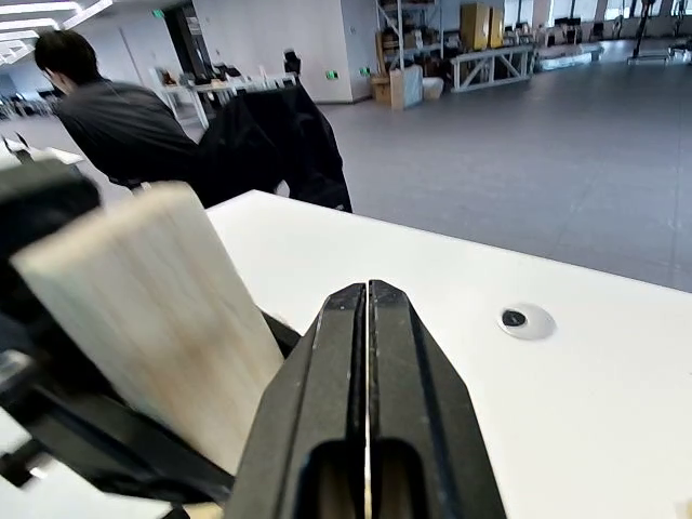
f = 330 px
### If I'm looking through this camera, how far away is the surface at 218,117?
0.978 m

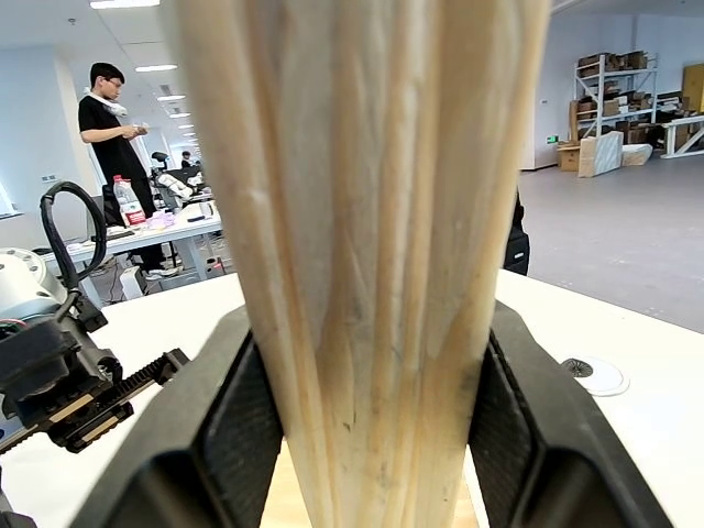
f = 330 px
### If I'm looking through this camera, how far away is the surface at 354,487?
0.076 m

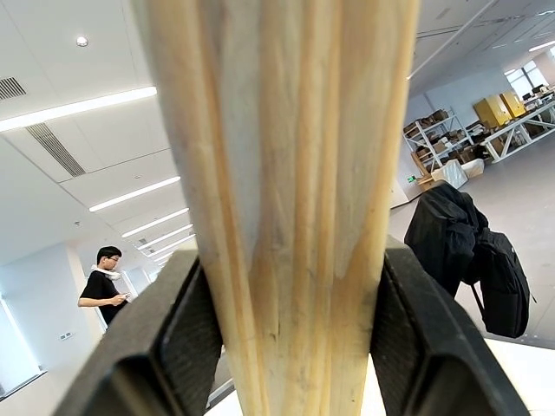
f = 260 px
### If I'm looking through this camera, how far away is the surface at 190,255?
0.071 m

